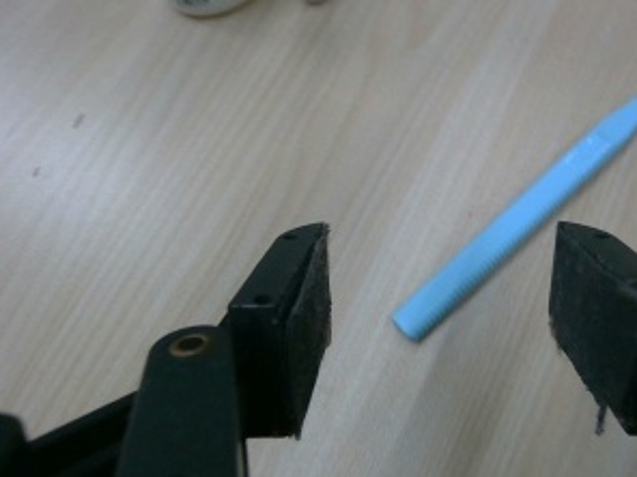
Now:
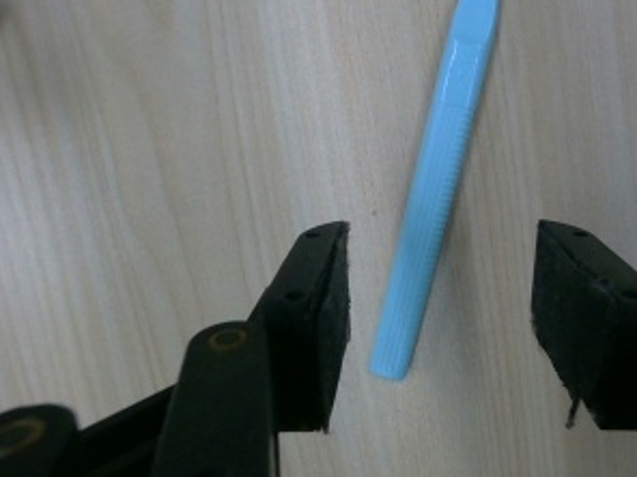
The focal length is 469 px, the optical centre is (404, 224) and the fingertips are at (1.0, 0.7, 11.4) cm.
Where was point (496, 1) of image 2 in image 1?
out of view
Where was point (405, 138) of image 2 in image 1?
[522, 179]
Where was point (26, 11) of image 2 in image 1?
[342, 5]
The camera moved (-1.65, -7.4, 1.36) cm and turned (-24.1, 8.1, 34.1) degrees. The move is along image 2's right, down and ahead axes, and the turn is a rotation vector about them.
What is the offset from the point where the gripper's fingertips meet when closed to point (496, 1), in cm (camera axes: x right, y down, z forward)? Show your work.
Same point in image 1: out of view, so can't triangulate
Estimated depth ≈ 12.9 cm
Right of the camera = (x - centre x) * depth / focal length = (496 - 404) * 12.9 / 469 = 2.5 cm
Down from the camera = (y - centre y) * depth / focal length = (1 - 224) * 12.9 / 469 = -6.1 cm
From the fingertips = (right, down, depth) - fingertips = (2.5, -6.1, 12.9) - (1.0, 0.7, 11.4) = (1.5, -6.8, 1.5) cm
Would closing now pinch that exact spot? no
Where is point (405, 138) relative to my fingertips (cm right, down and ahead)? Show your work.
Same point in image 1: (522, 179)
Lens distortion: small
With the camera's turn undone = (522, 179) rotated by (24.1, -8.1, -34.1) degrees = (355, -78)
Parallax in y = -78 - 138 = -216 px
Pixels from centre = -78 - 224 = -302 px
Depth = (focal length * move down - pixels from centre * move ahead) / parallax = (469 * (-7.4) - (-302) * 1.36) / (-216) = (-3470.6 - (-410.72)) / (-216) = -3059.88 / (-216) = 14.2 cm
Right of the camera = (x - centre x) * depth / focal length = (405 - 404) * 14.2 / 469 = 0.0 cm
Down from the camera = (y - centre y) * depth / focal length = (138 - 224) * 14.2 / 469 = -2.6 cm
From the fingertips = (right, down, depth) - fingertips = (0.0, -2.6, 14.2) - (1.0, 0.7, 11.4) = (-1.0, -3.3, 2.8) cm
Would closing now pinch that exact spot? no
